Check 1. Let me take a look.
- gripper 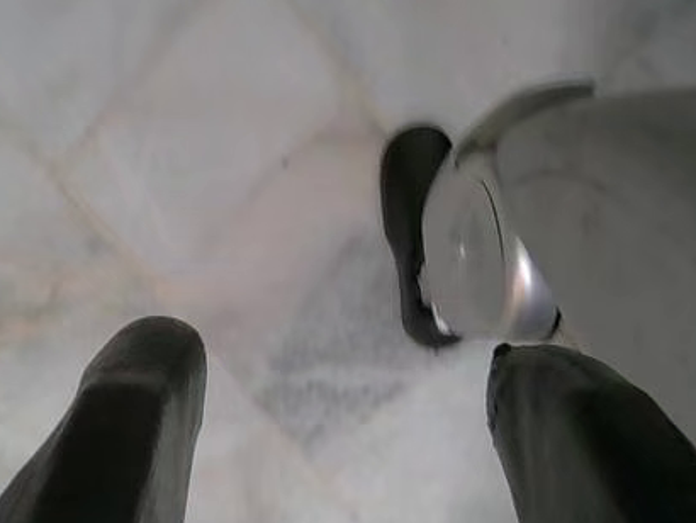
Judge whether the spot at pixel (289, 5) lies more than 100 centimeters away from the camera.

no

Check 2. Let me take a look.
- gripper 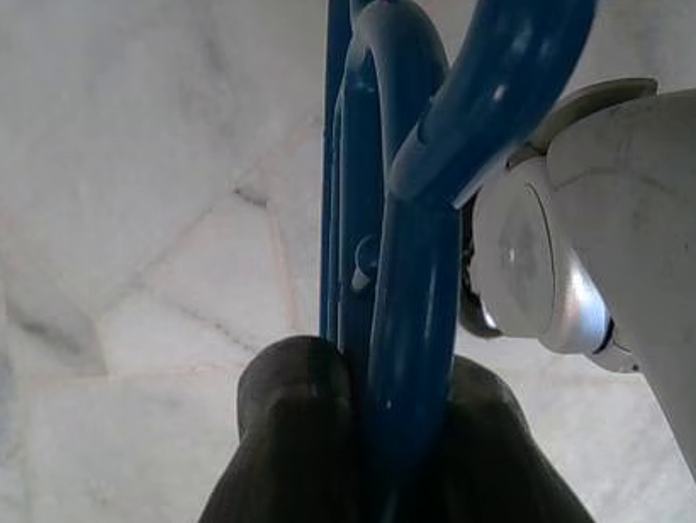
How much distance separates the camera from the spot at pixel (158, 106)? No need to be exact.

61 centimeters

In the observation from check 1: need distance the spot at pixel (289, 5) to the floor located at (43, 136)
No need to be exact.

25 centimeters

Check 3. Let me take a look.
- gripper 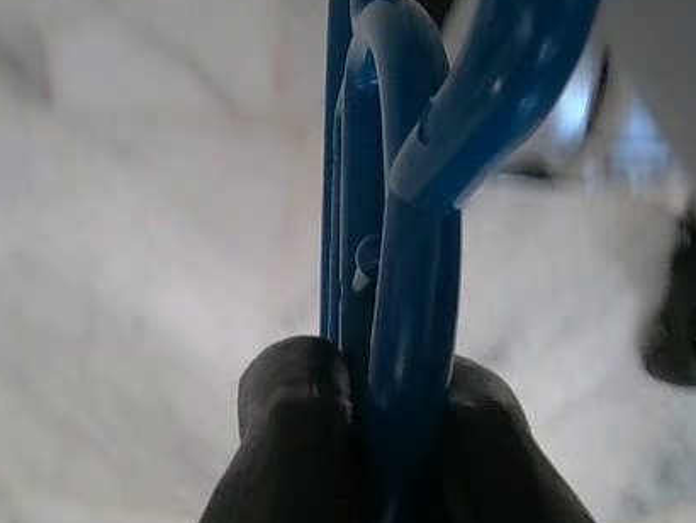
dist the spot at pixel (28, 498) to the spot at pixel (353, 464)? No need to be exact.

74 centimeters

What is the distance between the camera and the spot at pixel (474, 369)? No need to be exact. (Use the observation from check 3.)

8 centimeters

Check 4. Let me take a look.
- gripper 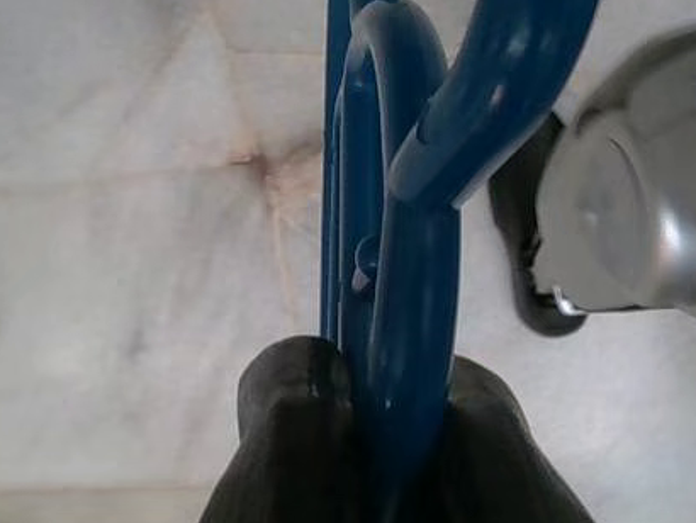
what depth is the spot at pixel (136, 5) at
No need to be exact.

61 centimeters

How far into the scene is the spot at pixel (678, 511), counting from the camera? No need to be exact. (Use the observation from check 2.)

66 centimeters

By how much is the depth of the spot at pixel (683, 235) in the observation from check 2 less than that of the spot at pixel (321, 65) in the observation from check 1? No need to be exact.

44 centimeters

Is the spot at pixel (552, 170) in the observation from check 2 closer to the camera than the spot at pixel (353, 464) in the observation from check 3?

no

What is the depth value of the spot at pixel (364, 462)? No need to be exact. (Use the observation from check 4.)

7 centimeters

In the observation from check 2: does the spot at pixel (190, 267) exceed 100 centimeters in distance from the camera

no

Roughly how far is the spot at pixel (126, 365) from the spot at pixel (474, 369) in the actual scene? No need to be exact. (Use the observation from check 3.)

61 centimeters

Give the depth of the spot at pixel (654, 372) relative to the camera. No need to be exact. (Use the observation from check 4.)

63 centimeters

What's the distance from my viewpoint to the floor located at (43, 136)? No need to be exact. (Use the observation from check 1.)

60 centimeters

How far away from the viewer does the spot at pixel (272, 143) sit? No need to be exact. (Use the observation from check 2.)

61 centimeters

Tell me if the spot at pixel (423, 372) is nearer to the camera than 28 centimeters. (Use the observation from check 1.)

no

